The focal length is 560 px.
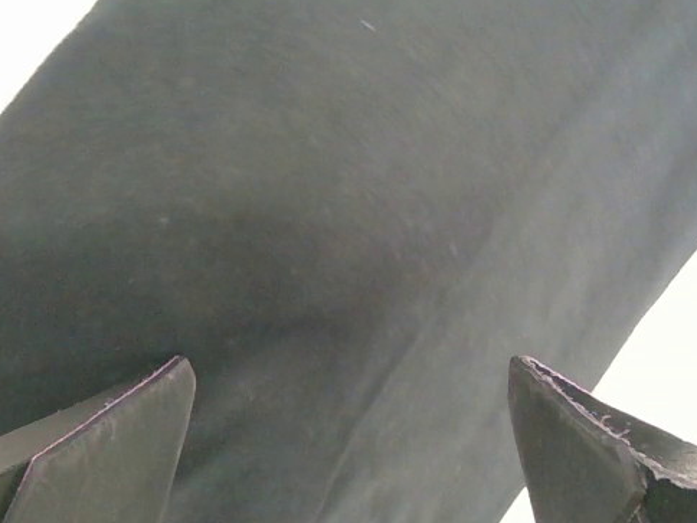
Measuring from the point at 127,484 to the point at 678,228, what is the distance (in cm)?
23.7

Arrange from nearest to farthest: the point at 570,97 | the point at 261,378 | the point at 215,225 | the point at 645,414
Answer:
1. the point at 215,225
2. the point at 261,378
3. the point at 570,97
4. the point at 645,414

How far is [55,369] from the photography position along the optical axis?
131mm

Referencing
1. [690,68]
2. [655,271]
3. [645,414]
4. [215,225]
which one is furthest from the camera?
[645,414]

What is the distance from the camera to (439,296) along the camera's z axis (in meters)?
0.18

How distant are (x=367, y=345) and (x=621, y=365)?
15.1cm

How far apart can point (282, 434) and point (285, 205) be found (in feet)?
0.23

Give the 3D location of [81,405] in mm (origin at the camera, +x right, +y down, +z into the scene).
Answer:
(-50, 27, 106)

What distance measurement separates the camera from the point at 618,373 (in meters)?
0.26

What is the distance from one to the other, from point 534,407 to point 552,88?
0.11 metres

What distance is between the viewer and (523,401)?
129 millimetres

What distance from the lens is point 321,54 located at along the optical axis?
0.464ft

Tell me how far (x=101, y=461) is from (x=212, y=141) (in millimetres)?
73

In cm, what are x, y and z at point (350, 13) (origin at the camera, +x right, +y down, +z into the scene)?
(0.1, -6.2, 14.2)

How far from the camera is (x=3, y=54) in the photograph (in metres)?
0.11

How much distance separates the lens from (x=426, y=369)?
19.3 centimetres

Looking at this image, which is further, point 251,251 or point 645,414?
point 645,414

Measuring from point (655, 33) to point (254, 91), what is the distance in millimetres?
148

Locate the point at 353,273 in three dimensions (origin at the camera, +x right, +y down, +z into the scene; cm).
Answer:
(0.2, 0.3, 16.4)

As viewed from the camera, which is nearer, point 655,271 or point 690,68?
point 690,68

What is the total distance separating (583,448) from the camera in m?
0.09

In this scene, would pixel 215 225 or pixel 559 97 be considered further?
pixel 559 97

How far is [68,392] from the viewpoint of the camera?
0.13m
